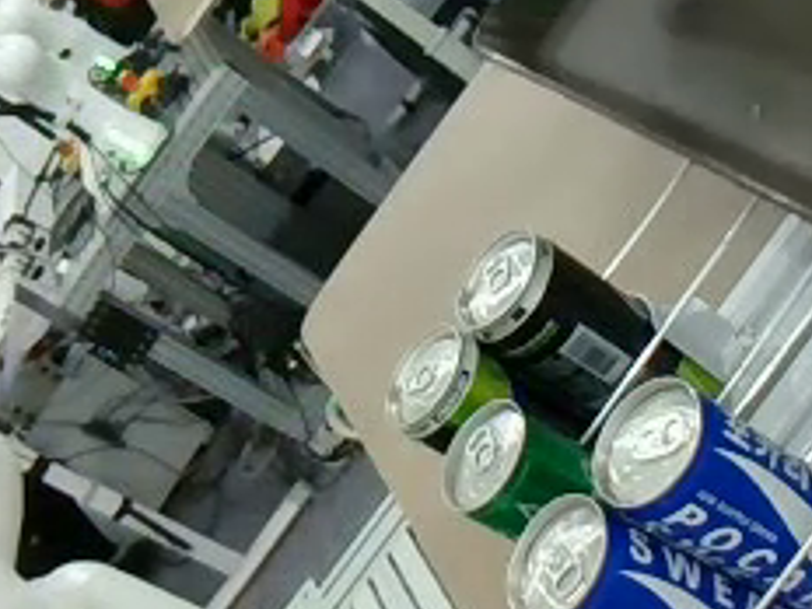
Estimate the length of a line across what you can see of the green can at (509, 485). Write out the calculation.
True size ~ 4.6 cm
Edges: (487, 522), (546, 427)
Apparent size = sqrt((546 - 487)**2 + (522 - 427)**2) = 112 px
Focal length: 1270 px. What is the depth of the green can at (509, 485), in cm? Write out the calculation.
Depth = focal length * true size / apparent size = 1270 * 4.6 / 112 = 52.2 cm
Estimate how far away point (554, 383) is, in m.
0.588
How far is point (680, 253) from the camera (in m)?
0.747
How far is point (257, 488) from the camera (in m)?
3.138
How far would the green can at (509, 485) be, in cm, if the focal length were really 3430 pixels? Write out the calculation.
Depth = focal length * true size / apparent size = 3430 * 4.6 / 112 = 140.9 cm
